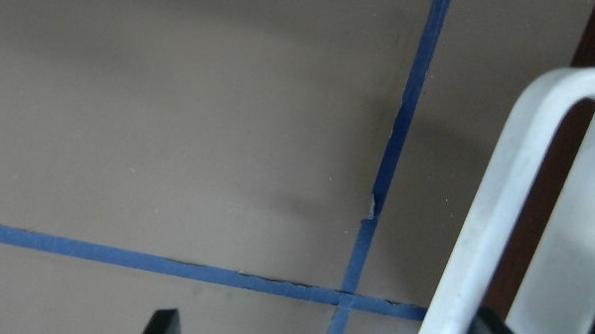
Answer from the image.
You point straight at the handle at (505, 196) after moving 0.059 m right and 0.045 m up.
